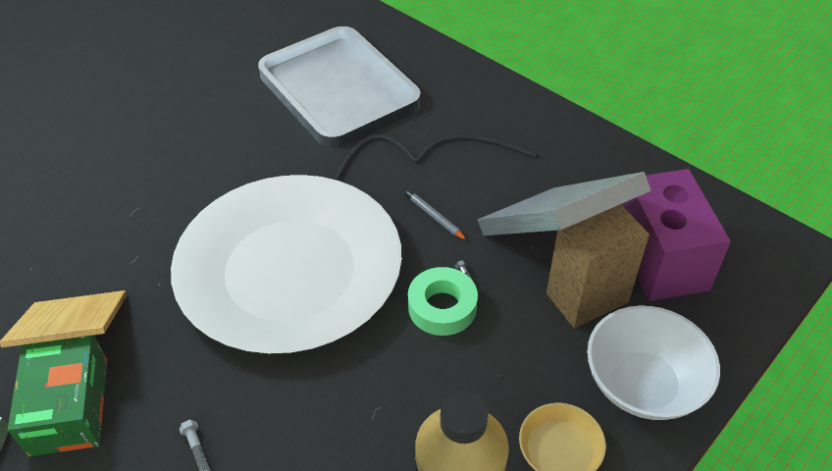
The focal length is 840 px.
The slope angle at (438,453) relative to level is 59 deg.
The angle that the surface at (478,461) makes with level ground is 59 deg.
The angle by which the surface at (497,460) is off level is 59 deg.
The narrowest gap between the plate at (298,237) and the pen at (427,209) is 4.1 centimetres.
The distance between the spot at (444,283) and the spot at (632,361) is 17.6 centimetres.
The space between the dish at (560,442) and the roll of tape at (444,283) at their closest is 10.2 centimetres.
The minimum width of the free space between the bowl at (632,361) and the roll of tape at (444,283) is 10.4 centimetres.
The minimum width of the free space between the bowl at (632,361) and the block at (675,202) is 3.4 centimetres.
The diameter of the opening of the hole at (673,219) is 2.3 centimetres.
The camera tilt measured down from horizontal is 49 deg.
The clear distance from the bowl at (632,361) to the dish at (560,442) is 1.9 centimetres.
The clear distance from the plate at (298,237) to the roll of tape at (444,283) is 1.3 centimetres.
